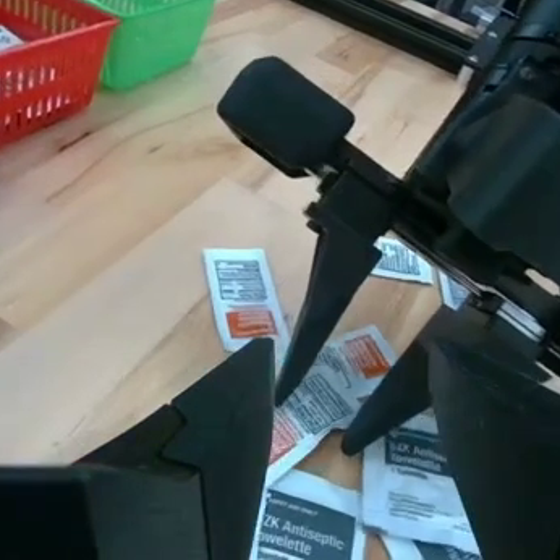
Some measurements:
**Judging by the picture, is the gripper right of the green bin near (162, 7) or left of it? Format: JSON**
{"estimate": "right"}

**moving the gripper 10cm forward: do the fingertips end up short of the green bin near (162, 7)? Format: JSON**
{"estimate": true}

**Can you tell me whether the gripper should move up or down in the image to get away from the green bin near (162, 7)? Format: JSON**
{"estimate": "down"}

